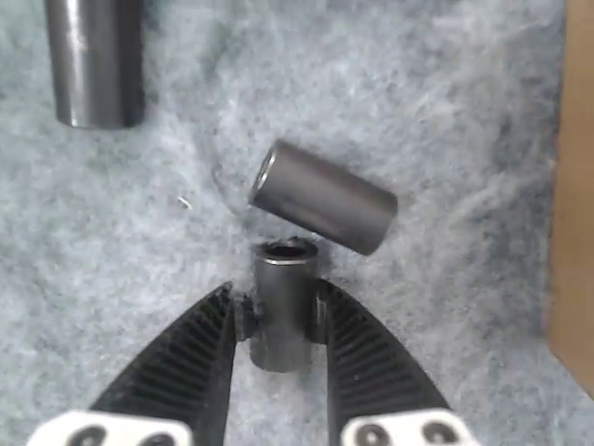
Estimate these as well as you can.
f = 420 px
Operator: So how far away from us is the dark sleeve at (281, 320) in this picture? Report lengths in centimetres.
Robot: About 11.6 cm.
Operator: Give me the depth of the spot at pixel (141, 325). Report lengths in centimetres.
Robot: About 13.1 cm.
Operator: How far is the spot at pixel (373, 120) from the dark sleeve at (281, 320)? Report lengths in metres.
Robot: About 0.061 m.
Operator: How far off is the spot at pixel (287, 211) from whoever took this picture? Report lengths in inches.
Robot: About 4.5 in.
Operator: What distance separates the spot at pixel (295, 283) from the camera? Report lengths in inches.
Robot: About 4.5 in.
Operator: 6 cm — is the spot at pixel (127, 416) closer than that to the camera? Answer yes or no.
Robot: No.
